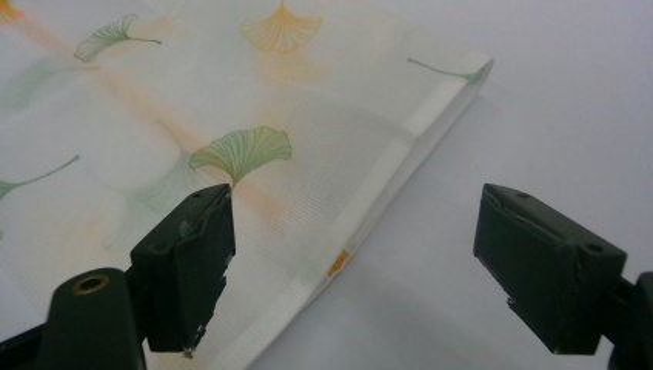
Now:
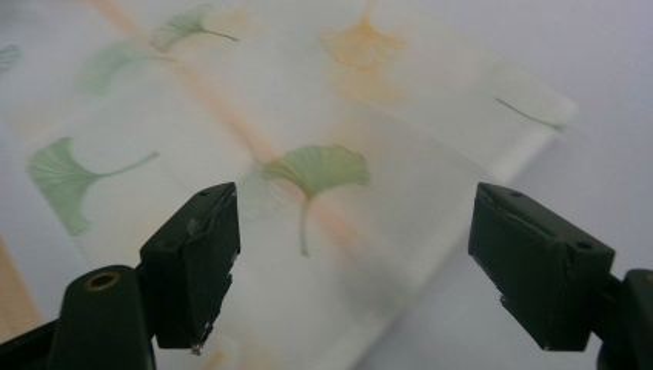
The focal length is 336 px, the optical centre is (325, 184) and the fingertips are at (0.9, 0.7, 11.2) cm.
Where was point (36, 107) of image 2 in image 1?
out of view
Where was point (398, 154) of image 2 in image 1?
[320, 126]
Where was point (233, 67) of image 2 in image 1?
[157, 67]
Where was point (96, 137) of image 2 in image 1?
[14, 149]
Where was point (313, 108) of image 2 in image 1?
[237, 95]
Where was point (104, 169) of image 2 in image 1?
[22, 178]
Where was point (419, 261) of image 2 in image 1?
[345, 223]
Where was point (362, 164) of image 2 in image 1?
[286, 140]
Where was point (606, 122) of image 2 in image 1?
[521, 71]
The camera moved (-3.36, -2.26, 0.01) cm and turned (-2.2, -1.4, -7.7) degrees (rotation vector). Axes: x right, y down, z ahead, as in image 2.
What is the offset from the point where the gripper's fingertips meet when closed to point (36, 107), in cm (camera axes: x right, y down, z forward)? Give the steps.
Match in image 1: out of view, so can't triangulate
Depth ≈ 19.7 cm
Right of the camera ≈ -17.2 cm
Down from the camera ≈ -4.6 cm
From the fingertips = (right, down, depth) − fingertips = (-17.2, -4.6, 19.7) − (0.9, 0.7, 11.2) = (-18.1, -5.3, 8.5) cm
Between the fingers? no
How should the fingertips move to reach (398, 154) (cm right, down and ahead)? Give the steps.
Match in image 1: (320, 126)
Lens distortion: small
Corrected for the turn = (320, 126) rotated by (2.2, 1.4, 7.7) degrees = (337, 113)
Parallax in x = 337 − 398 = -61 px
Pixels from centre = 337 − 325 = 12 px
Depth = (focal length × move right − pixels from centre × move ahead) / parallax = (336 × (-3.36) − 12 × 0.01) / (-61) = (-1128.96 − 0.12) / (-61) = -1129.08 / (-61) = 18.5 cm
Right of the camera = (x − centre x) × depth / focal length = (398 − 325) × 18.5 / 336 = 4.0 cm
Down from the camera = (y − centre y) × depth / focal length = (154 − 184) × 18.5 / 336 = -1.7 cm
From the fingertips = (right, down, depth) − fingertips = (4.0, -1.7, 18.5) − (0.9, 0.7, 11.2) = (3.1, -2.4, 7.3) cm
Between the fingers? no
